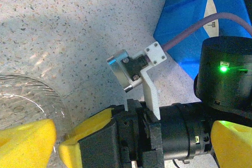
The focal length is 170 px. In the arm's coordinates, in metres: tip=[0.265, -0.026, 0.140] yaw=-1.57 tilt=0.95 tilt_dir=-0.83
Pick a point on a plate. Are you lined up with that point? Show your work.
Plate: pixel (23, 102)
Going straight down, the gripper lands at: (49, 107)
Gap right in the image ≈ -0.026 m
Gap up in the image ≈ 0.006 m
Image right, in the arm's axes = (cos(yaw), sin(yaw)) = (cos(-1.57), sin(-1.57)) = (0.001, -1.000)
Image up, in the arm's axes = (-sin(yaw), cos(yaw)) = (1.000, 0.001)
Move = gap right × image right + gap up × image up = -0.026 × (0.001, -1.000) + 0.006 × (1.000, 0.001) = (0.006, 0.026) m
Goal = tip + move = (0.265, -0.026) + (0.006, 0.026) = (0.271, 0.000) m
Length of the move = √(0.006² + 0.026²) = 0.027 m
Lined up (within 0.02 m)? 0.027 ≥ 0.02, so no
